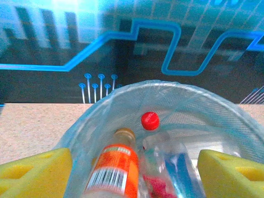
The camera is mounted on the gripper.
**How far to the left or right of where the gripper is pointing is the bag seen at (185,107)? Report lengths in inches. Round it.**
right: 3 inches

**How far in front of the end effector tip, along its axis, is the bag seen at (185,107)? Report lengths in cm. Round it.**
16 centimeters

